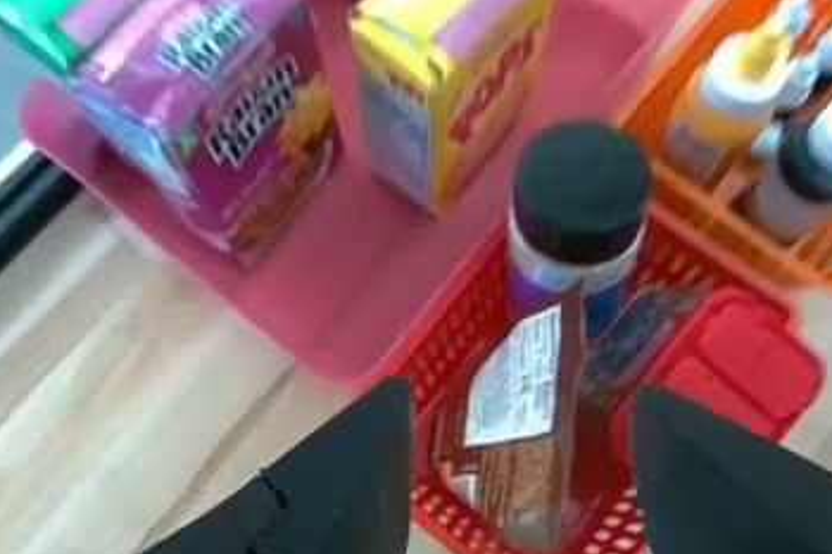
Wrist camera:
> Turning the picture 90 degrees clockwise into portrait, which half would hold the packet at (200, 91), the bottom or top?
Top.
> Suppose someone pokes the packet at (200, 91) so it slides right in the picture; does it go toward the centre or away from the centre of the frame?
Toward the centre.
